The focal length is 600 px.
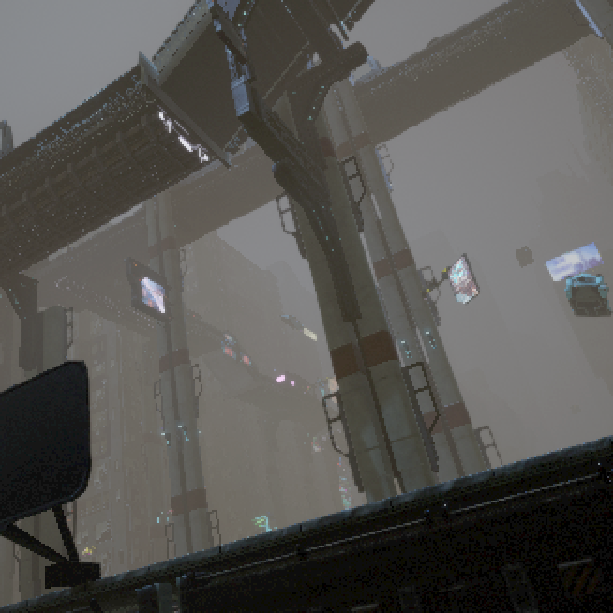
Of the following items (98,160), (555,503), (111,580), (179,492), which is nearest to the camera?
(555,503)

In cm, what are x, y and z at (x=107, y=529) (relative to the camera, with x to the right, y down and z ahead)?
(-2061, 2280, 6042)

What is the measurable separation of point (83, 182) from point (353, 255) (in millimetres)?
11412

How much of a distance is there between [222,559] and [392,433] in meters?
10.4

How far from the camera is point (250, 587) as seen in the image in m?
8.54

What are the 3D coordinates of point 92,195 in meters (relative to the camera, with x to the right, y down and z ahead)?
(-8.95, -4.59, 24.20)

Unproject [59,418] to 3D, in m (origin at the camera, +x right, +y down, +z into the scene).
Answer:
(-3.59, 1.61, 8.40)

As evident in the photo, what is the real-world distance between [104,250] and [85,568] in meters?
43.1

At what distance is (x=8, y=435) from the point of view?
8.77m

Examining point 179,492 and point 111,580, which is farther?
point 179,492

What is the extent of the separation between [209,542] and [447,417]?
48.7 ft

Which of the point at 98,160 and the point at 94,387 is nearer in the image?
the point at 98,160

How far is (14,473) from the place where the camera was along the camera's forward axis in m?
8.43

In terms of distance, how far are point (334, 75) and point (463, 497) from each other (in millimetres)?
20486

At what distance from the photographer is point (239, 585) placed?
8.62 meters

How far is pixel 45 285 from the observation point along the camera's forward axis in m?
50.3

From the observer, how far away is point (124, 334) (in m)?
71.1

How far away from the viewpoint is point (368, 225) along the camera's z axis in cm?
3515

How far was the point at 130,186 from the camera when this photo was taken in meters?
24.3

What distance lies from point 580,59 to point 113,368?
237 ft

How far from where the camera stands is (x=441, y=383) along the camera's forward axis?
2998 cm

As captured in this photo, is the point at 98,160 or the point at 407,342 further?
the point at 407,342

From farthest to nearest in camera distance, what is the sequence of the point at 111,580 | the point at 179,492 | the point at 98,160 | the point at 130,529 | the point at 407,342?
the point at 130,529
the point at 179,492
the point at 407,342
the point at 98,160
the point at 111,580
